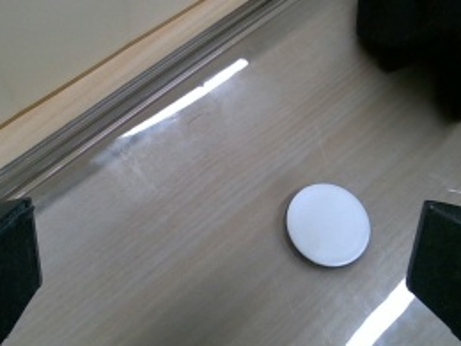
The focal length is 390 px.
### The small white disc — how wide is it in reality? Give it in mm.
Around 35 mm

